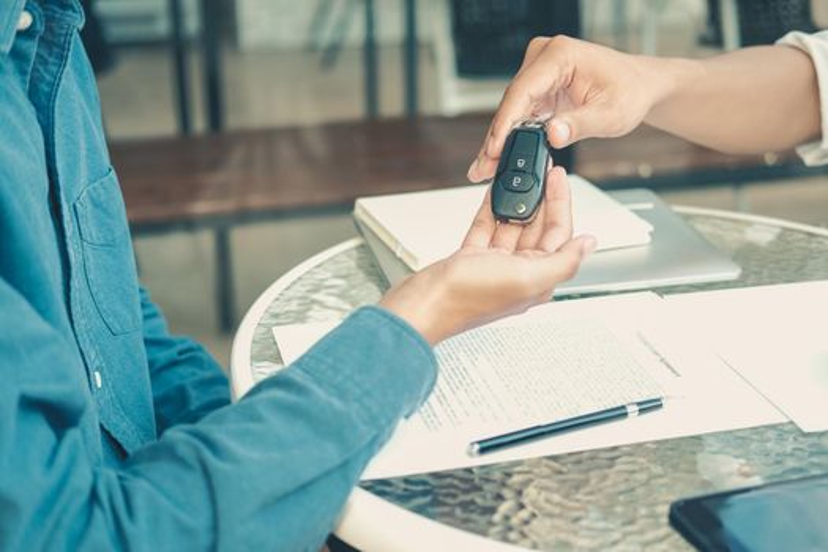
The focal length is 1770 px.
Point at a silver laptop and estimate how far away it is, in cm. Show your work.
Position in the image: (626, 262)
Endpoints: (377, 259), (727, 256)
Size in pixels = sqrt((727 - 377)^2 + (259 - 256)^2) = 350 px
Actual size ≈ 27.0 cm
Distance = focal length * actual size / size in pixels = 1770 * 27.0 / 350 = 136.5 cm
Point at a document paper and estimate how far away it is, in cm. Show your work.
Position in the image: (557, 384)
Endpoints: (287, 360), (751, 388)
Size in pixels = sqrt((751 - 287)^2 + (388 - 360)^2) = 465 px
Actual size ≈ 30.0 cm
Distance = focal length * actual size / size in pixels = 1770 * 30.0 / 465 = 114.2 cm
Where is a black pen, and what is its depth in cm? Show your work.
Position in the image: (563, 426)
Endpoints: (469, 450), (663, 401)
Size in pixels = sqrt((663 - 469)^2 + (450 - 401)^2) = 200 px
Actual size ≈ 12.1 cm
Distance = focal length * actual size / size in pixels = 1770 * 12.1 / 200 = 107.1 cm
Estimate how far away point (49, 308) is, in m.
1.02
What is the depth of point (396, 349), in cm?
104.7
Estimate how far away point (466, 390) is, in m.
1.14
